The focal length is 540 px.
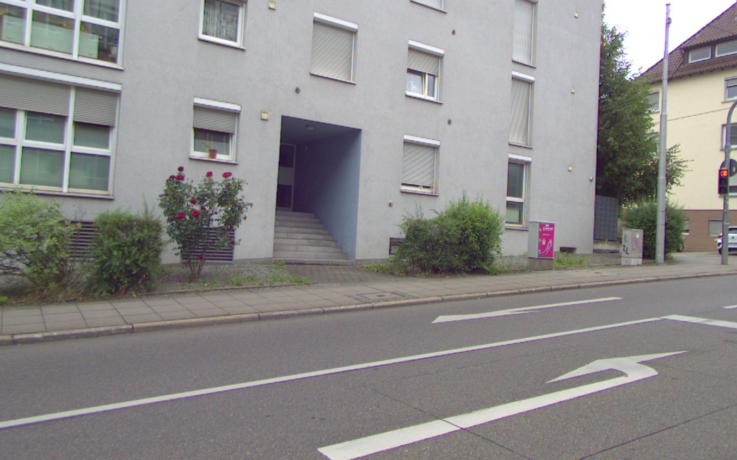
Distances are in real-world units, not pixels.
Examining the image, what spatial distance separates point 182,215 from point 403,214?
17.4ft

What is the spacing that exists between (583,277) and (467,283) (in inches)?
129

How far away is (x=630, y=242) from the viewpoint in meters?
17.4

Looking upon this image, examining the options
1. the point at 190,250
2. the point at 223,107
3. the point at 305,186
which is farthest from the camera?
the point at 305,186

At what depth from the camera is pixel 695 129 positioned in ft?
121

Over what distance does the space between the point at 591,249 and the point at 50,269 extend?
18.3 metres

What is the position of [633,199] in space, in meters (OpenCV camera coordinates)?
(9.63, -1.09, 20.30)

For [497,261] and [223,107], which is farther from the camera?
[497,261]

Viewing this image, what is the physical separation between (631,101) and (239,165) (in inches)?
672

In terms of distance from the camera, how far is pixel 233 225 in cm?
1288

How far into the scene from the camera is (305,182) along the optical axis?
17384 millimetres

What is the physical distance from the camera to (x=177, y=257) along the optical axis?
1216cm

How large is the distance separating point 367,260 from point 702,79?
32.5m

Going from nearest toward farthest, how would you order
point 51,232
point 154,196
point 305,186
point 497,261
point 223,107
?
1. point 51,232
2. point 154,196
3. point 223,107
4. point 497,261
5. point 305,186

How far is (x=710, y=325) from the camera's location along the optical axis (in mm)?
7737

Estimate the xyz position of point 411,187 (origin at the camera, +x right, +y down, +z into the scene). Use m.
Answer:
(1.26, -1.22, 15.99)

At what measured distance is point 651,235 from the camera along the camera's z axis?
19.1m

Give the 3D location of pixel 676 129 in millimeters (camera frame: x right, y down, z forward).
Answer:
(20832, -6586, 37791)

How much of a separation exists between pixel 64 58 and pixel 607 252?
18351 mm

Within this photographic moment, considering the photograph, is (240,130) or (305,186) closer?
(240,130)

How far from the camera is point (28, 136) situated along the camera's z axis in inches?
411

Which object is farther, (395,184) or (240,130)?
(395,184)

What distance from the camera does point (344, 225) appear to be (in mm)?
15239
